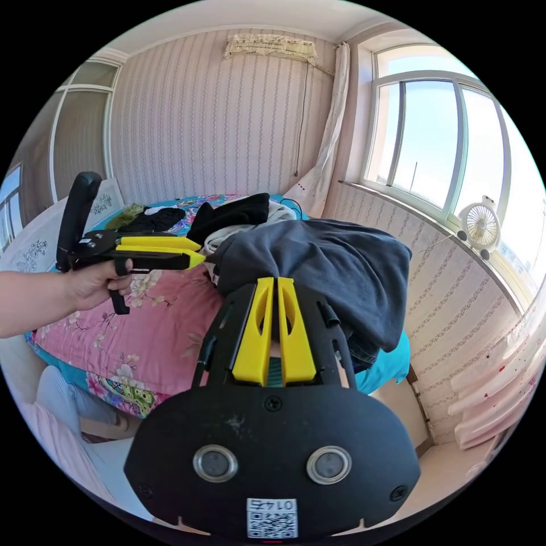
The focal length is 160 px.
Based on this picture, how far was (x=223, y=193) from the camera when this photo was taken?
181.4 cm

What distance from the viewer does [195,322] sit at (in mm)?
516

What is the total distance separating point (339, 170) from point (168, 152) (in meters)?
2.116

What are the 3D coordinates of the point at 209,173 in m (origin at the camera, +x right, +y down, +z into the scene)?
(-0.784, -1.288, 1.623)

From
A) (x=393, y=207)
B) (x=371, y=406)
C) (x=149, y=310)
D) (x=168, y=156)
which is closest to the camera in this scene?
(x=371, y=406)

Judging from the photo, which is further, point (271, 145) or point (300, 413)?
point (271, 145)

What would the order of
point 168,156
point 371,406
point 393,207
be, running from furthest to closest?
1. point 168,156
2. point 393,207
3. point 371,406

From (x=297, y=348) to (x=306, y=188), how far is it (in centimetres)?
210.4

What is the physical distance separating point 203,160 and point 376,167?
2.038m

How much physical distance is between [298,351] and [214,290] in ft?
2.031

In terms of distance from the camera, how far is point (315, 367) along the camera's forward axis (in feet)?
0.201

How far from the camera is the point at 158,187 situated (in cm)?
152.8

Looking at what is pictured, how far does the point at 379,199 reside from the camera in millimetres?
1144

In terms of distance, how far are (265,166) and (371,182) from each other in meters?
1.267

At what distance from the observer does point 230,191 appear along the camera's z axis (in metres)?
1.819

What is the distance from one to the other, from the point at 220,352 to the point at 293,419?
0.139 feet

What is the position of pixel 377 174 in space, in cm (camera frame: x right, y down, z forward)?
(118.8, -118.0, 136.8)

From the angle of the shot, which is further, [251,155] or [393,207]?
[251,155]

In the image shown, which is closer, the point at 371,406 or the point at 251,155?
the point at 371,406

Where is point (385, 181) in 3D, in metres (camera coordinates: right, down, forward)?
(1.203, -1.038, 1.279)

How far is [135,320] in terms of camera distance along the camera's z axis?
46.9cm

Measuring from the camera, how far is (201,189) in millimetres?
1721

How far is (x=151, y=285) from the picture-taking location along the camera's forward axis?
61.2cm
